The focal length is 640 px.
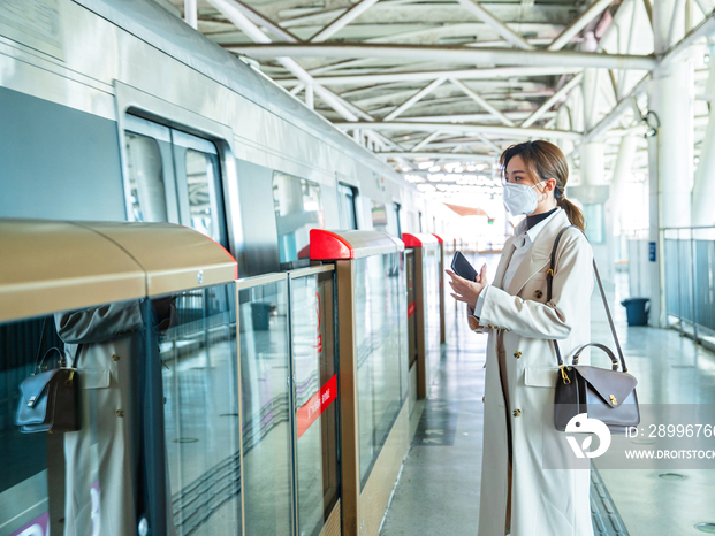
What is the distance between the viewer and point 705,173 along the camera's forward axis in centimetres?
1302

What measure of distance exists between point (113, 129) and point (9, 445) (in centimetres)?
178

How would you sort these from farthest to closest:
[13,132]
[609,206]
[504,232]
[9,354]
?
[504,232], [609,206], [13,132], [9,354]

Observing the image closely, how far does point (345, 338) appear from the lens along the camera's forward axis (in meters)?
3.46

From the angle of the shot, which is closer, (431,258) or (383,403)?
(383,403)

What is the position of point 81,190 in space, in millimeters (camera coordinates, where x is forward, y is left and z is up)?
(2609, 1120, 315)

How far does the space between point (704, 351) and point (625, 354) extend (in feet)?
4.15

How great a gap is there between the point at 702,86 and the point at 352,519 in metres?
26.6

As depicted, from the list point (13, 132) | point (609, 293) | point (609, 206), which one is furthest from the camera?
point (609, 206)

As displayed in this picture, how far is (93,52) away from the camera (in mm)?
2783

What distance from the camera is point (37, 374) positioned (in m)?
1.52

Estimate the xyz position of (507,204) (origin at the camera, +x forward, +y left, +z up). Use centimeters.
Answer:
(294, -69, 29)

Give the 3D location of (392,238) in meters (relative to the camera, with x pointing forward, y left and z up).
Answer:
(4.84, -0.26, 0.22)

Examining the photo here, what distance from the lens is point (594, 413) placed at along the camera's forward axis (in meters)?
2.54

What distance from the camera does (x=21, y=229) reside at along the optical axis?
4.00ft

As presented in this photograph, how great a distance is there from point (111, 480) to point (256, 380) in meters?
1.00

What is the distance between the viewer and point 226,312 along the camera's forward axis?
1.90 metres

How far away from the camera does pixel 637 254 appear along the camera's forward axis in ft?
51.3

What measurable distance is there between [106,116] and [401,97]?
2365 cm

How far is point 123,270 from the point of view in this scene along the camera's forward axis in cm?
131

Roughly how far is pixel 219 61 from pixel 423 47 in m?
8.31

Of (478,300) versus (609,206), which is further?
(609,206)
